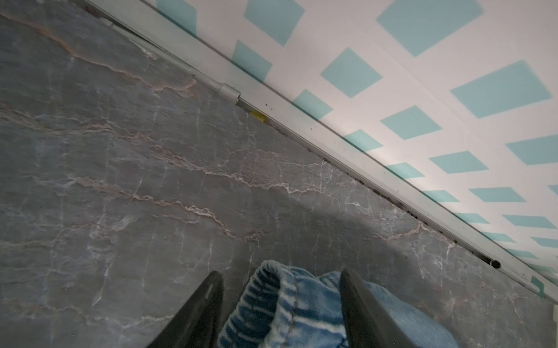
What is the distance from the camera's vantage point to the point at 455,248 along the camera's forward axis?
8.58 inches

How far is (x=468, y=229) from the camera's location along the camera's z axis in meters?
0.26

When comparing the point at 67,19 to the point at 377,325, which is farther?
the point at 67,19

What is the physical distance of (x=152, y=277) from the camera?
120mm

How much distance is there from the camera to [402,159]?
200mm

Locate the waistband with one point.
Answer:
[270,303]

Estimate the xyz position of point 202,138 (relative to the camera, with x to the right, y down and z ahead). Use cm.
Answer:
(-5.0, -2.2, 13.5)

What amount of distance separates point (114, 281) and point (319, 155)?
153 mm

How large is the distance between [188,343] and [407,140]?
190 millimetres

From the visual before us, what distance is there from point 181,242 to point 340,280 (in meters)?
0.09

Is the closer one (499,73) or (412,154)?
(499,73)

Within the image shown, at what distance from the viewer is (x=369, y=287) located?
0.15m

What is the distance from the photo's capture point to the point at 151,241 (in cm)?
12.1

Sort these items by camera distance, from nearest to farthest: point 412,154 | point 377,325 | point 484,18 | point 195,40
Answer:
point 377,325
point 484,18
point 195,40
point 412,154

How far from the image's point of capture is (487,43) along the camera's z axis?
0.307ft

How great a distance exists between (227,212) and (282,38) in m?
0.11

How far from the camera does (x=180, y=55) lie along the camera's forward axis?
5.51 inches

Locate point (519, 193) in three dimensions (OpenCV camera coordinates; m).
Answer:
(0.206, 0.015, 0.179)
